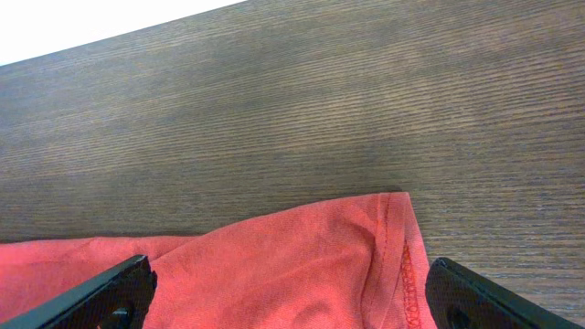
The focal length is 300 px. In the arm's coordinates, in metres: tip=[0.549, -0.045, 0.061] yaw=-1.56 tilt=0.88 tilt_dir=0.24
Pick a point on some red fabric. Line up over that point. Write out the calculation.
Red fabric: pixel (317, 265)
Going straight down, the gripper lands at: (324, 281)
Error right in the image ≈ -0.004 m
Error up in the image ≈ 0.007 m
Image right, in the arm's axes = (cos(yaw), sin(yaw)) = (cos(-1.56), sin(-1.56)) = (0.011, -1.000)
Image up, in the arm's axes = (-sin(yaw), cos(yaw)) = (1.000, 0.011)
Move = error right × image right + error up × image up = -0.004 × (0.011, -1.000) + 0.007 × (1.000, 0.011) = (0.007, 0.004) m
Goal = tip + move = (0.549, -0.045) + (0.007, 0.004) = (0.556, -0.041) m
Length of the move = √(0.007² + 0.004²) = 0.008 m
Already lined up (within 0.02 m)? 0.008 < 0.02, so yes
